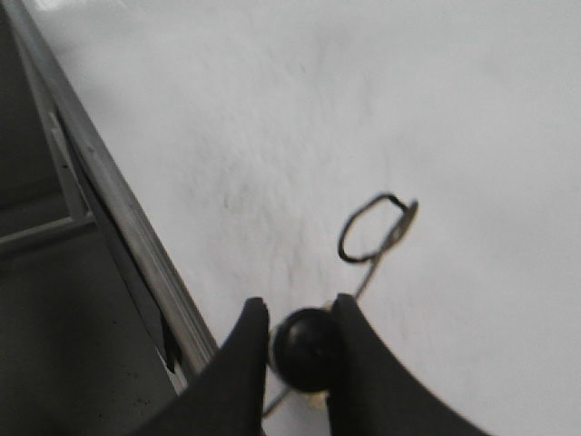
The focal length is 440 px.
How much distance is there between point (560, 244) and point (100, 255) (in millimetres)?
1276

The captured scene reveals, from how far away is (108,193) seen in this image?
0.315m

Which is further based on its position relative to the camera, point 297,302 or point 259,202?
point 259,202

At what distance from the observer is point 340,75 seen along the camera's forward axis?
0.248 m

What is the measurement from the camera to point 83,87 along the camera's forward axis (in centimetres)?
35.8

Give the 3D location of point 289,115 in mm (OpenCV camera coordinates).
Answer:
(-3, -54, 259)

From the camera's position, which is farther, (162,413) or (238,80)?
(238,80)

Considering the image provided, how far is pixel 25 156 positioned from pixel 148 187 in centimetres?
104.5

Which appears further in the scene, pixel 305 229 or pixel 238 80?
pixel 238 80

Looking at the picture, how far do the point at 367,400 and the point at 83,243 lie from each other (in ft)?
4.482

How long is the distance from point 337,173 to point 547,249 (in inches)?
4.09

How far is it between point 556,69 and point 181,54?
23.1cm

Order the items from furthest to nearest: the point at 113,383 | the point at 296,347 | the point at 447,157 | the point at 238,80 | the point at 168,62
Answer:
the point at 113,383, the point at 168,62, the point at 238,80, the point at 447,157, the point at 296,347

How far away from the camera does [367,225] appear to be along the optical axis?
0.225 m

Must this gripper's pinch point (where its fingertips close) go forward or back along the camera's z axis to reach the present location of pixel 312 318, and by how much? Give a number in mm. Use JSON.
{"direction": "back", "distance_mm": 24}

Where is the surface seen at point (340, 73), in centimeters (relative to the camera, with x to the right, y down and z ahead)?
(2.6, -7.5, 24.8)

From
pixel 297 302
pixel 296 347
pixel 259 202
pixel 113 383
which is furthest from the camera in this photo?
pixel 113 383

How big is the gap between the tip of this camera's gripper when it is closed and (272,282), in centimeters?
12.9

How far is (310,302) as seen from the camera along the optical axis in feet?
0.765

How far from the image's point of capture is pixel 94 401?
1.050 meters

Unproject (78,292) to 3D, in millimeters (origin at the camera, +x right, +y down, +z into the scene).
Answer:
(-585, 226, 1215)

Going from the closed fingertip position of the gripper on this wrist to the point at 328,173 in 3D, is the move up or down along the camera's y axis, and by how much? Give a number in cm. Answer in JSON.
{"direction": "up", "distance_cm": 5.1}

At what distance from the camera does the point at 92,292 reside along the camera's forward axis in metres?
1.213

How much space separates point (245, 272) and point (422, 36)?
0.515 ft

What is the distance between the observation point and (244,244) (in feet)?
0.846

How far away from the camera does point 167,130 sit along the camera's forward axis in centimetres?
30.4

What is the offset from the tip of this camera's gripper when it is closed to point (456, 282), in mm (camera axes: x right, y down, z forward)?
(72, 1, 83)
